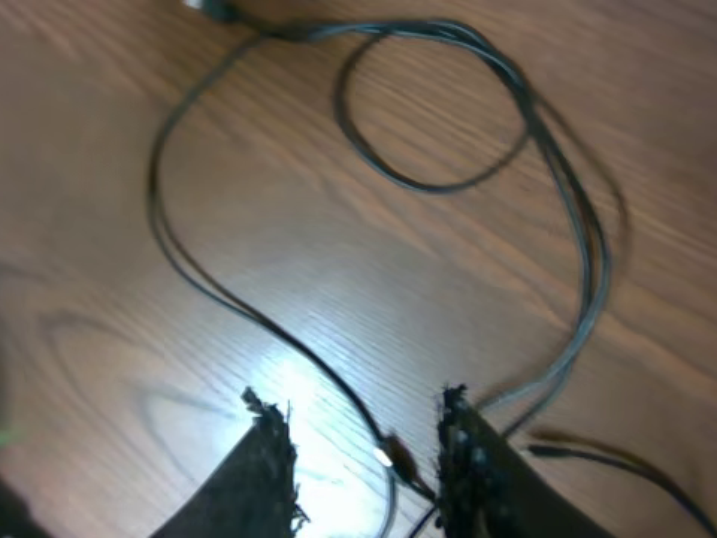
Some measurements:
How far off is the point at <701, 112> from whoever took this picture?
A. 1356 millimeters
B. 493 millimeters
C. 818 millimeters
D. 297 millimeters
D
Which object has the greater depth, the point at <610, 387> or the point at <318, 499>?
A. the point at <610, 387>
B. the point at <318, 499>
B
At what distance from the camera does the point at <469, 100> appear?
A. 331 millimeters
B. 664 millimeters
A
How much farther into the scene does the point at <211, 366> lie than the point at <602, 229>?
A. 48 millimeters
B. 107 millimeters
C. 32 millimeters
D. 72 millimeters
D
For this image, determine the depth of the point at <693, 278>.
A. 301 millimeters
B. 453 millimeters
A
